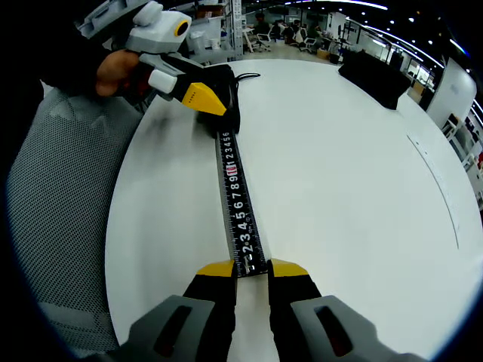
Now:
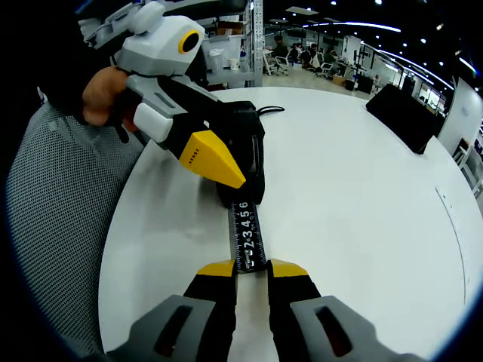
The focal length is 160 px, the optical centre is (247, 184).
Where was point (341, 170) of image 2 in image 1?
[306, 111]
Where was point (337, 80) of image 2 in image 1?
[321, 54]
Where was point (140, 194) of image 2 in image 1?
[145, 144]
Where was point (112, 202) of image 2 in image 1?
[118, 158]
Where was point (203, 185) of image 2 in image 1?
[196, 128]
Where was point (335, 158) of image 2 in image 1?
[301, 104]
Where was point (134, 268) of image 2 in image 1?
[142, 195]
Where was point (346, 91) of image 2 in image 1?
[328, 63]
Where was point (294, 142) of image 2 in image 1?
[267, 95]
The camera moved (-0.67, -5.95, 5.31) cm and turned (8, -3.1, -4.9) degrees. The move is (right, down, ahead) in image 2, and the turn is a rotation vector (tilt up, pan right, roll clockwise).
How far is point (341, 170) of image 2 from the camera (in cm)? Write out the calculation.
Same point in image 1: (306, 111)
Lens distortion: too large to triangulate
Depth ~ 19.2 cm
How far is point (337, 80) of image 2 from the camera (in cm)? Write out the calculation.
Same point in image 1: (321, 54)
Lens distortion: too large to triangulate
Depth ~ 306.1 cm
